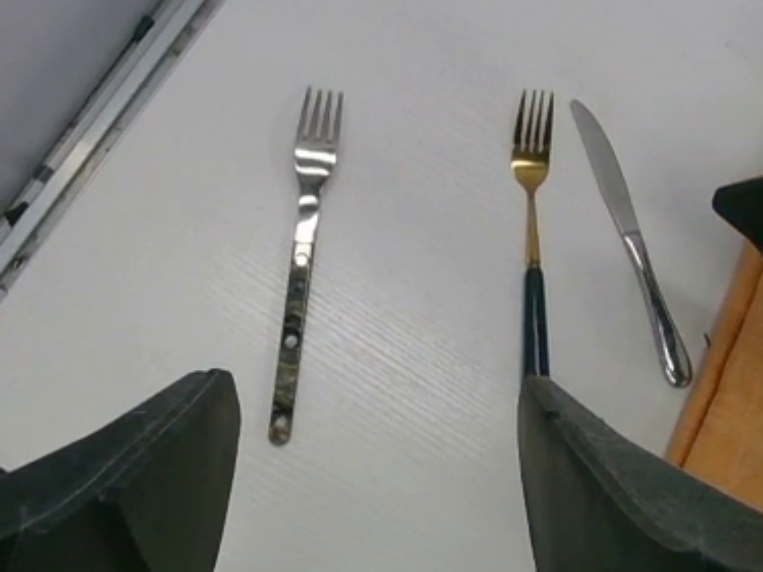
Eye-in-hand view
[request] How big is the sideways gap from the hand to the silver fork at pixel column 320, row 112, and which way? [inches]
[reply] Left by 1.9 in.
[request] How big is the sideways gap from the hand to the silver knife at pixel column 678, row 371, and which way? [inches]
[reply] Right by 6.6 in.
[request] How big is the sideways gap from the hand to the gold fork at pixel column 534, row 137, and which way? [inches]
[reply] Right by 3.3 in.
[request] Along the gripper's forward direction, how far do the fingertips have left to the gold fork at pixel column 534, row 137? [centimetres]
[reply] Approximately 30.8 cm.
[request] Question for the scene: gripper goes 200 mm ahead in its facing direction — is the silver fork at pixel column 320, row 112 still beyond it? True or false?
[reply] True.
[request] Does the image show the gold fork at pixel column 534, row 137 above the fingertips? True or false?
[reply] True.
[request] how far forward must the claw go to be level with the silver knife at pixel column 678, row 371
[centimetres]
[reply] Approximately 18.4 cm.
